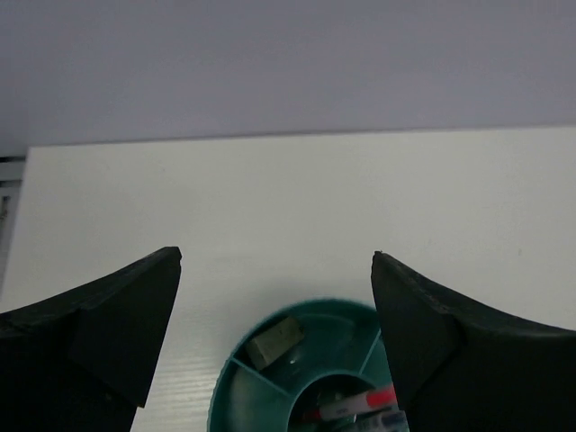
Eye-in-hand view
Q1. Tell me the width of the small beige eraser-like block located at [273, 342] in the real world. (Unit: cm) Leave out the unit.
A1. 1.9

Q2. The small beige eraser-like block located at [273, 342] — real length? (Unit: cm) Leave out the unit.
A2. 4.0

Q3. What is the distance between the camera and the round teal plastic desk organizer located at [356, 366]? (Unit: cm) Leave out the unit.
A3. 21.2

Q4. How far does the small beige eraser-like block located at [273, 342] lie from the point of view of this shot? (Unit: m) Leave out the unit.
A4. 0.233

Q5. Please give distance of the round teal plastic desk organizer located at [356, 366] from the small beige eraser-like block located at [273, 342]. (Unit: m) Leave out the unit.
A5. 0.056

